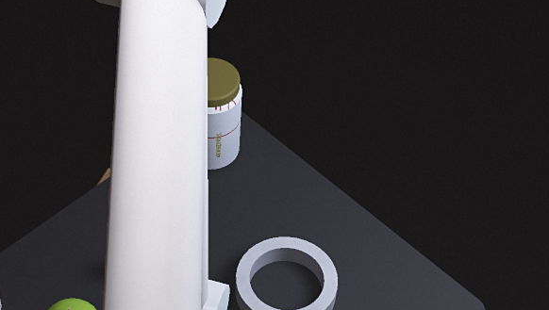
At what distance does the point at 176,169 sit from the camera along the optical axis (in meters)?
0.613

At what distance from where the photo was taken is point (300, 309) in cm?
119.2

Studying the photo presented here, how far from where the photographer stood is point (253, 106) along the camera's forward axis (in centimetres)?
236.0

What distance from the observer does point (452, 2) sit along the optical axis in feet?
8.455

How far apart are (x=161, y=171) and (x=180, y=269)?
0.052m

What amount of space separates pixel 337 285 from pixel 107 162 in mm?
1113

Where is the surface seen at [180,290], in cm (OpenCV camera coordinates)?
(-4.6, 6.7, 58.7)

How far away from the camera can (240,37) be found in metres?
2.479

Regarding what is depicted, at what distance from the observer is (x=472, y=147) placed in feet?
7.623

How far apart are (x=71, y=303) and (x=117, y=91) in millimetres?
545

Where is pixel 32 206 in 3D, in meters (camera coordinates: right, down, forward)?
(-0.442, 0.095, 2.178)

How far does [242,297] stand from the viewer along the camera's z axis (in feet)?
3.928

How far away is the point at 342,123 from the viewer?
2344mm

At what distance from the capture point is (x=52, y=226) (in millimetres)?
1268

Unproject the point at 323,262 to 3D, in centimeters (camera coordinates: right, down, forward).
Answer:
(5.0, 11.0, 122.9)
